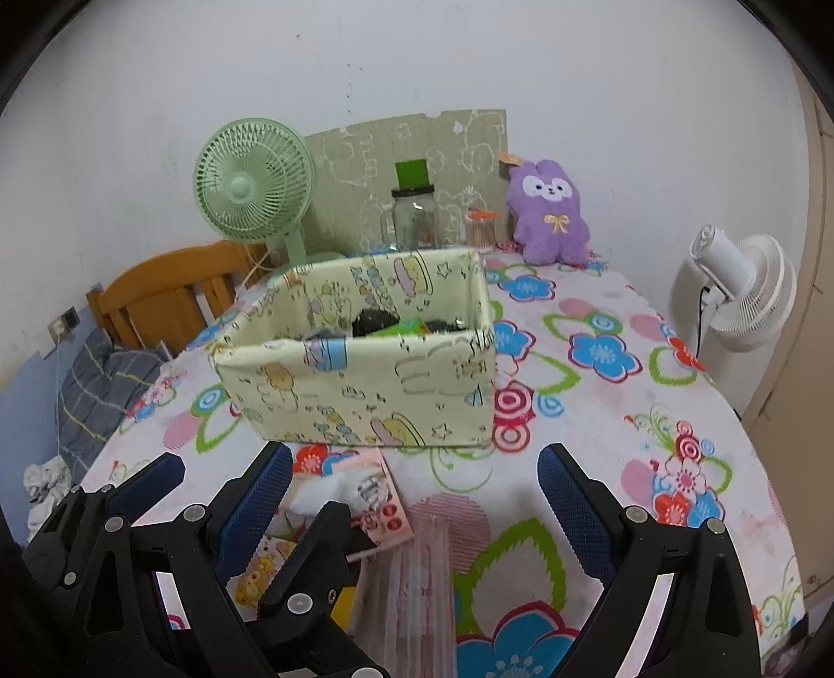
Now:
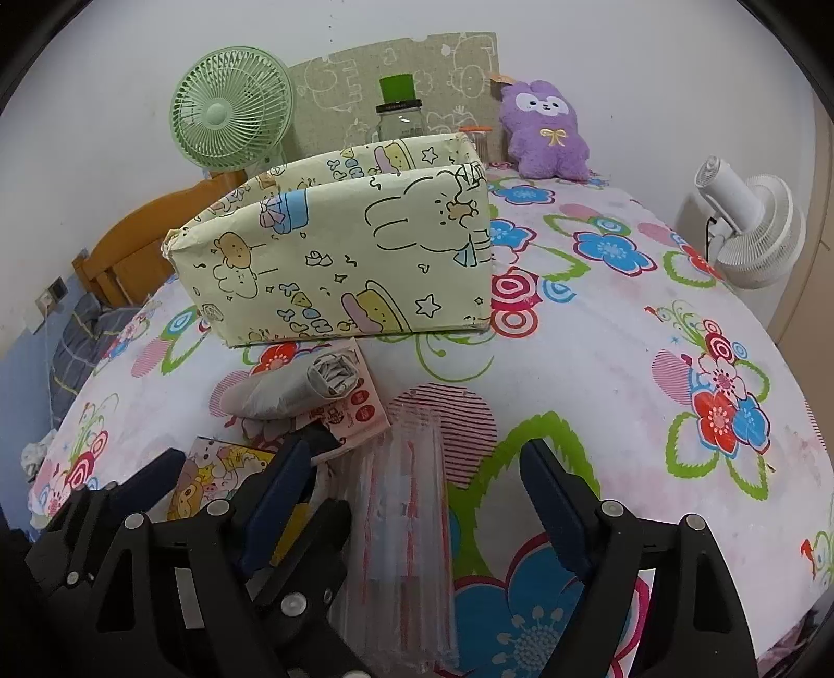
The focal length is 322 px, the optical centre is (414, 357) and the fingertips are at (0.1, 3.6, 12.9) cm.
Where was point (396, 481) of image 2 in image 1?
[417, 572]
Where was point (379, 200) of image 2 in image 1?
[407, 358]
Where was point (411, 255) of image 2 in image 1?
[430, 397]
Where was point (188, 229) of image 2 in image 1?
[234, 349]
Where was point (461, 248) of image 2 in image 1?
[471, 392]
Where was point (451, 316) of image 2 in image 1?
[459, 438]
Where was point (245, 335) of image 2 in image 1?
[281, 435]
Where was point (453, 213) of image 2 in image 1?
[466, 370]
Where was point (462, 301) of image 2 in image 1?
[469, 428]
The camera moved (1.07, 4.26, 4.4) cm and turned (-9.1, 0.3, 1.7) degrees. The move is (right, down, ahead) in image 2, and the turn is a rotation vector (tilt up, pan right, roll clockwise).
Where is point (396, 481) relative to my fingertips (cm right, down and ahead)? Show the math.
Match in image 1: (417, 572)
Lens distortion: too large to triangulate
Depth ~ 11.3 cm
Right of the camera ~ -0.7 cm
Down from the camera ~ 4.6 cm
From the fingertips = (right, down, depth) - fingertips = (-0.7, 4.6, 11.3) - (0.1, 3.6, 12.9) = (-0.8, 1.0, -1.6) cm
Would closing now pinch that exact spot? yes
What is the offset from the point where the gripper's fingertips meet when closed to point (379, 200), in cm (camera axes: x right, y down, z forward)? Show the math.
Match in image 1: (407, 358)
Lens distortion: too large to triangulate
Depth ~ 12.9 cm
Right of the camera ~ -1.6 cm
Down from the camera ~ -6.9 cm
From the fingertips = (right, down, depth) - fingertips = (-1.6, -6.9, 12.9) - (0.1, 3.6, 12.9) = (-1.7, -10.5, 0.0) cm
Would closing now pinch that exact spot? no
